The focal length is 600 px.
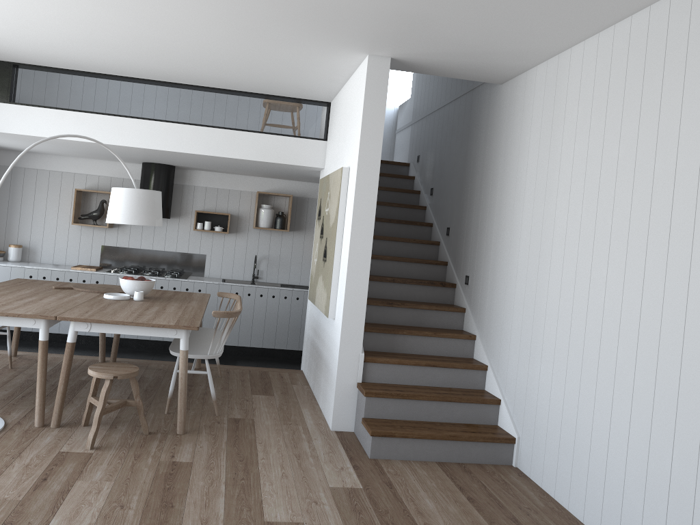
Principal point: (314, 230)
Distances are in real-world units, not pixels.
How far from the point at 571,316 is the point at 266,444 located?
7.05 feet

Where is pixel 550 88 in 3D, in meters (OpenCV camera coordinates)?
(1.64, -0.99, 4.20)

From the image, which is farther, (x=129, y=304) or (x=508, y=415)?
(x=129, y=304)

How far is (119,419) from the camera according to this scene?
4.33m

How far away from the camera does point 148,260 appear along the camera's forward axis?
792cm

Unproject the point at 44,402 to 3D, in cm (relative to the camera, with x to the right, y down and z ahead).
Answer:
(-181, 116, 405)

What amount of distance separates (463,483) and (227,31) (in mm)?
3438

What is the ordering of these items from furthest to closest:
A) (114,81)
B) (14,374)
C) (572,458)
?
(114,81) > (14,374) > (572,458)

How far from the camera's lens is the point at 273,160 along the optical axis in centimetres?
623

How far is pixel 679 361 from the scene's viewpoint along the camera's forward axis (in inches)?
109

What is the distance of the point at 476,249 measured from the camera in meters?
5.19

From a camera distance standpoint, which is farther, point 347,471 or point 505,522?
point 347,471

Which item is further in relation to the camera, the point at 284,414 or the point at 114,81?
the point at 114,81

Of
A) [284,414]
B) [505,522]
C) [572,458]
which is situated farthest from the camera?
[284,414]

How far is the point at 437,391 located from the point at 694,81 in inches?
105

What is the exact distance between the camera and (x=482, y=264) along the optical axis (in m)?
5.04

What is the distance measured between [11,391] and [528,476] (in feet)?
12.7

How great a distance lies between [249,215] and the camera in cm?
809

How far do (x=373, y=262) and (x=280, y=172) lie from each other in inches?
80.6

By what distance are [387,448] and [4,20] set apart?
13.8 feet

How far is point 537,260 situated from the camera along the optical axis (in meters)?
4.14

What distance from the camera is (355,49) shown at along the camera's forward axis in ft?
14.7

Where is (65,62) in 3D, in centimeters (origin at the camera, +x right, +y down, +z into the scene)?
(-237, -158, 571)
